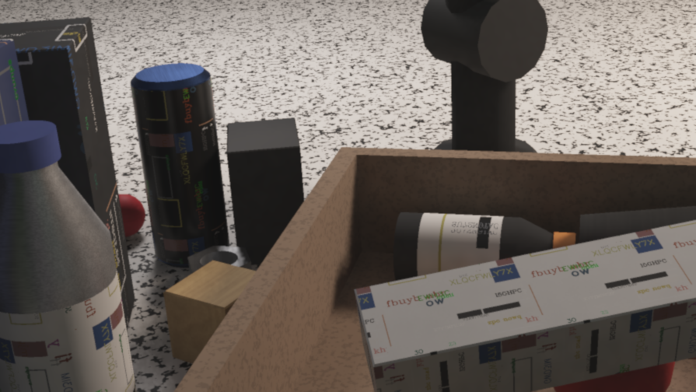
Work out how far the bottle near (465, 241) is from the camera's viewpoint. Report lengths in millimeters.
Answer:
~599 millimetres.
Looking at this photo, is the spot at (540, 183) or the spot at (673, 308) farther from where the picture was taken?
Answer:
The spot at (540, 183).
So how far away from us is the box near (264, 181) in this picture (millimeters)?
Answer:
~655 millimetres.
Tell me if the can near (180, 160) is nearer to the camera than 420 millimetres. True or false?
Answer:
False.
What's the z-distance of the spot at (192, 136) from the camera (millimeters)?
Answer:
~642 millimetres.
